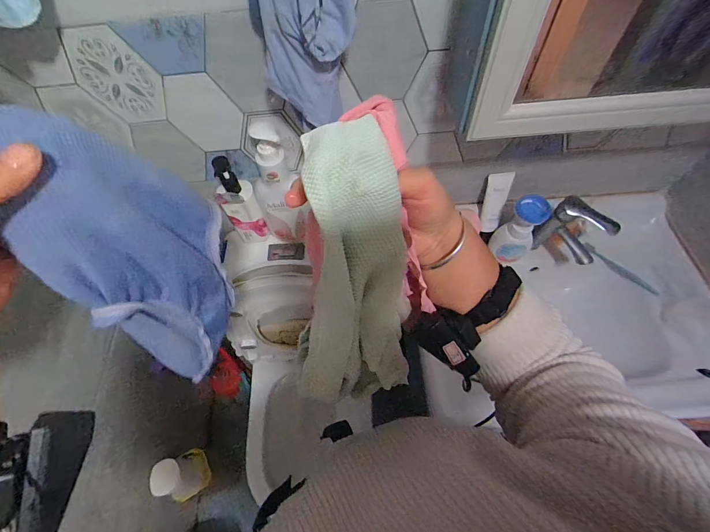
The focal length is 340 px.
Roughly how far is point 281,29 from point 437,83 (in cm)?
25.7

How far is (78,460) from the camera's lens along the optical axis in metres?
0.209

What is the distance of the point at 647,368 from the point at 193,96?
3.887ft

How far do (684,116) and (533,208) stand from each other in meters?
0.249

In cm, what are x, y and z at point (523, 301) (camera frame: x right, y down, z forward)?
(15.8, 3.3, 32.1)

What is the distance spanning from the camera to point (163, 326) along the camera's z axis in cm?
33.4

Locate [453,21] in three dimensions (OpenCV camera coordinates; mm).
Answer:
(133, -332, 462)

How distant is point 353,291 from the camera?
23.6 centimetres

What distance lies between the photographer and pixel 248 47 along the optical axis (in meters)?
0.475

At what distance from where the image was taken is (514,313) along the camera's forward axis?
0.321m

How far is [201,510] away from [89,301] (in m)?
1.263

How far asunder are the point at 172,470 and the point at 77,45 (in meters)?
0.935

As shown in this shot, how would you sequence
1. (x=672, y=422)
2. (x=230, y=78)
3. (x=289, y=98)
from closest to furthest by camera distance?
(x=672, y=422)
(x=289, y=98)
(x=230, y=78)

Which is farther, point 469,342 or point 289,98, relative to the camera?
point 289,98

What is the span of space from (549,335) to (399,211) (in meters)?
0.214

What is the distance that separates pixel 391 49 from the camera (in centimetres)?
49.8

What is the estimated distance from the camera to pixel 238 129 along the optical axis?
0.597 metres

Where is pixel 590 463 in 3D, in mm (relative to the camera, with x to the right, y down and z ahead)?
(130, 108, 188)

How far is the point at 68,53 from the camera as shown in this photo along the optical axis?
1.563 ft

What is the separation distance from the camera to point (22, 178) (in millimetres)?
188

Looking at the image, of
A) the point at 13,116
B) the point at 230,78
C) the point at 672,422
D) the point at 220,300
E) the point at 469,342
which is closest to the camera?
the point at 13,116

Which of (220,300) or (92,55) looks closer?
(220,300)

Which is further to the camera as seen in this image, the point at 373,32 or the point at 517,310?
the point at 373,32
